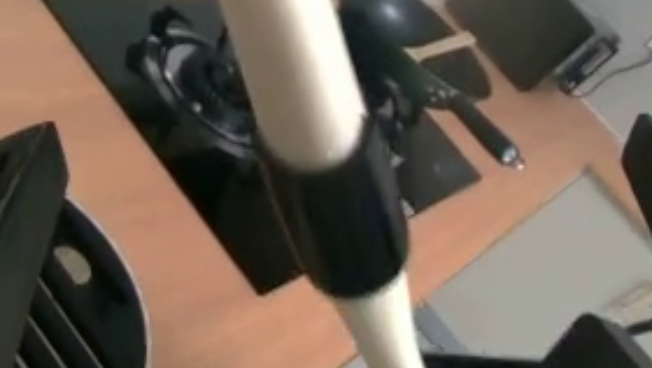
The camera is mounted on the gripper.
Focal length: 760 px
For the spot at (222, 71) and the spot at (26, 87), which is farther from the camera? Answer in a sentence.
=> The spot at (222, 71) is further away.
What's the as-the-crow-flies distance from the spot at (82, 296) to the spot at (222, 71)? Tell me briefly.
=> Roughly 59.8 centimeters in a straight line.
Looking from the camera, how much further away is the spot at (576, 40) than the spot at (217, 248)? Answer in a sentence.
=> Depth difference is 93.8 centimeters.
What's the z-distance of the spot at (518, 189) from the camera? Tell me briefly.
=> 127.4 centimeters, roughly.
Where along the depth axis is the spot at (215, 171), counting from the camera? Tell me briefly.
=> 79.5 centimeters.
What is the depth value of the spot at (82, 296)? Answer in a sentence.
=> It's about 29.3 centimeters away.
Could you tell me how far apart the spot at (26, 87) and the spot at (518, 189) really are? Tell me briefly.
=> Approximately 85.5 centimeters.
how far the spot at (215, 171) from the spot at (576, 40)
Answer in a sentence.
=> It's about 113.0 centimeters.
